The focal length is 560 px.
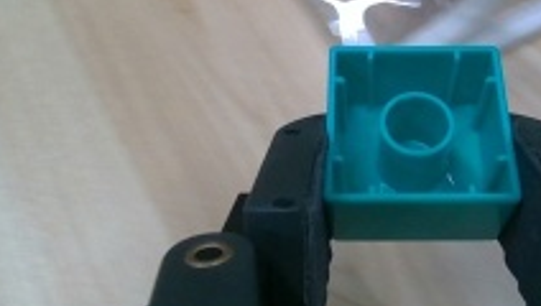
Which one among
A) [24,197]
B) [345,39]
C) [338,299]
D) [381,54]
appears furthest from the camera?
[345,39]

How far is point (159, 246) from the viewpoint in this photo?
151 mm

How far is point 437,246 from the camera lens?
144mm

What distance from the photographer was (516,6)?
186 mm

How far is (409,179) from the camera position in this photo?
0.087 m

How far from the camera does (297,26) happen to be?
0.619 ft

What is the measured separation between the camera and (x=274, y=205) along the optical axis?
0.238ft

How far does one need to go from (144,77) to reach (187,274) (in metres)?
0.124

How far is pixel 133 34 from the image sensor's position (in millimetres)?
192

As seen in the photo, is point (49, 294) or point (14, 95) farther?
point (14, 95)

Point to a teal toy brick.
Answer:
(417, 144)

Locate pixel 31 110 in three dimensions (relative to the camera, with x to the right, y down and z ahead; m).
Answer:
(-0.069, -0.013, 0.178)

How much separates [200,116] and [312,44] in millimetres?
44

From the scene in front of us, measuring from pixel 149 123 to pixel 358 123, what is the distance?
0.090 metres

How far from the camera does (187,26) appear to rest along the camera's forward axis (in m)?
0.193

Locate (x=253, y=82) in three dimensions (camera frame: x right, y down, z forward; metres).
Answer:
(-0.005, -0.022, 0.178)

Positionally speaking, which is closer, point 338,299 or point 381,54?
point 381,54

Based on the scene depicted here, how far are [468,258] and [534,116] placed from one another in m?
0.054
